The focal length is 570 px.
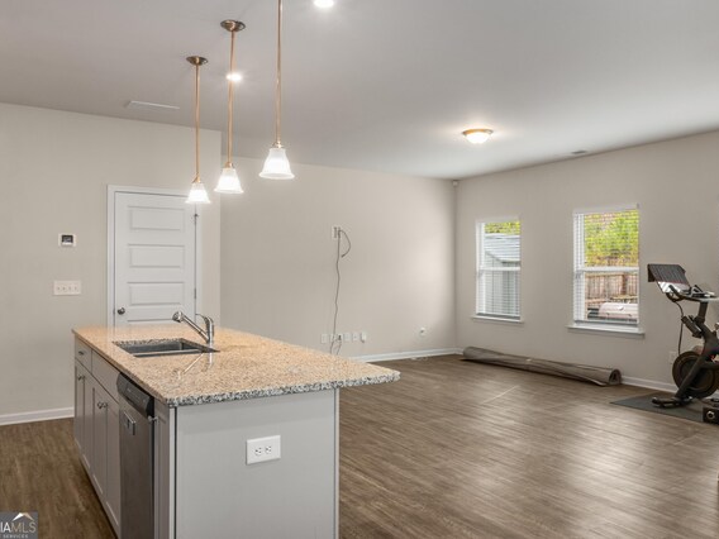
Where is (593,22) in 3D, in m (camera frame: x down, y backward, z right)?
(-1.36, -3.16, 1.29)

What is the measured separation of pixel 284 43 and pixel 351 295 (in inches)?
180

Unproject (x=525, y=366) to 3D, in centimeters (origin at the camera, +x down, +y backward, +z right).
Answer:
(121, -715, 207)

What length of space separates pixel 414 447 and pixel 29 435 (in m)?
2.93

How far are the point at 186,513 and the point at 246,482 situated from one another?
0.22 metres

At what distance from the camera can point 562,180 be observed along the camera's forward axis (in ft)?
23.4

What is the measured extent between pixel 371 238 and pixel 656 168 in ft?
11.6

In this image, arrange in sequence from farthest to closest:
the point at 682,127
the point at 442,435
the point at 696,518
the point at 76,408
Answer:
1. the point at 682,127
2. the point at 442,435
3. the point at 76,408
4. the point at 696,518

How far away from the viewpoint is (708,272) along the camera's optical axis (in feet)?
18.6

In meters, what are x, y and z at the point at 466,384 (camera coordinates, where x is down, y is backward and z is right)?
(1.28, -6.44, 1.20)

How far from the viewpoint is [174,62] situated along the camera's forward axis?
150 inches

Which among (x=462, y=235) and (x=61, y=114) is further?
(x=462, y=235)

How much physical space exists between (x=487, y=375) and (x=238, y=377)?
526 cm

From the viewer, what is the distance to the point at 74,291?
5023 millimetres

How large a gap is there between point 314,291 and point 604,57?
462cm

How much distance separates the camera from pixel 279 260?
7145 mm

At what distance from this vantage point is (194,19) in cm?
316

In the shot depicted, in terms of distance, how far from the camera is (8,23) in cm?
320

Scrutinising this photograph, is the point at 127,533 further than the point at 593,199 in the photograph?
No

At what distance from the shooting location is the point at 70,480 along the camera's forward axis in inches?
137

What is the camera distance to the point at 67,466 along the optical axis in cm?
373

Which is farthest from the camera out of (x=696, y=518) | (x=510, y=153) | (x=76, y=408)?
(x=510, y=153)

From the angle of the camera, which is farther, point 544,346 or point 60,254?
point 544,346
